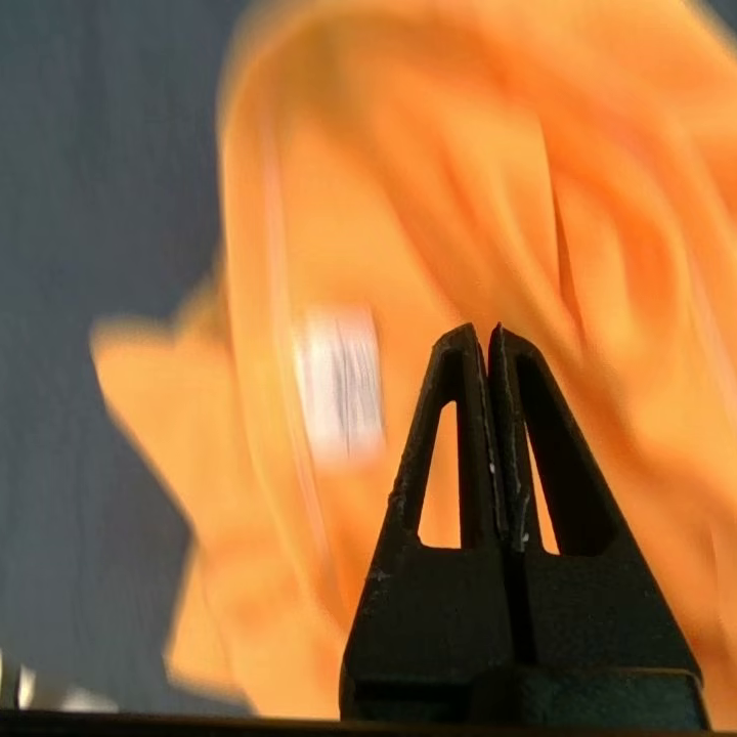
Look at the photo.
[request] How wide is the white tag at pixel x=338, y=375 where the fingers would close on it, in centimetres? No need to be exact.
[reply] Approximately 2 centimetres
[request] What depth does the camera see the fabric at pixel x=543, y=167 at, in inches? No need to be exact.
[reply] Approximately 6 inches
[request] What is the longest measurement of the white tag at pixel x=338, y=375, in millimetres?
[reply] Approximately 40 millimetres
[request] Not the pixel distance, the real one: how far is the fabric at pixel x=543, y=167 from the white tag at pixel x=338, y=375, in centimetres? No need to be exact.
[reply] Approximately 7 centimetres
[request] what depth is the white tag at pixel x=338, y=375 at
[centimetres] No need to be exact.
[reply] Approximately 17 centimetres
